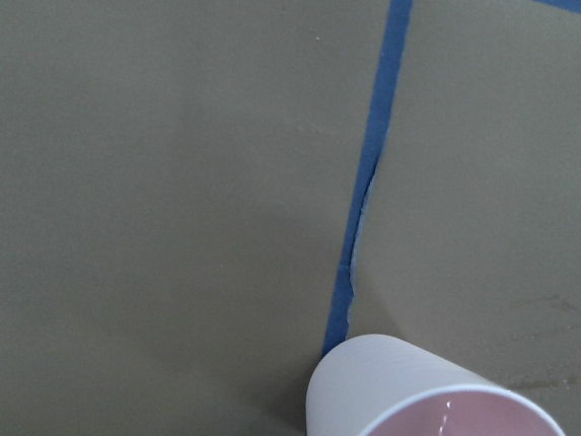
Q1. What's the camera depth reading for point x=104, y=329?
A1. 0.196 metres.

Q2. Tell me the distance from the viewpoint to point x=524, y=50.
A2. 0.210 metres.

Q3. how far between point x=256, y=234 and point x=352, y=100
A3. 0.071 metres.

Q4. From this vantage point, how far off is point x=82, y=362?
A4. 0.196 metres.

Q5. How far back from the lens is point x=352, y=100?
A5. 0.203 metres.

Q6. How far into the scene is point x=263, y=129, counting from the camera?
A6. 0.199 metres.

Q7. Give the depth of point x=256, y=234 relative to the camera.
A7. 0.201 metres.

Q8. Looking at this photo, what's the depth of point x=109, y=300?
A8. 0.196 metres.

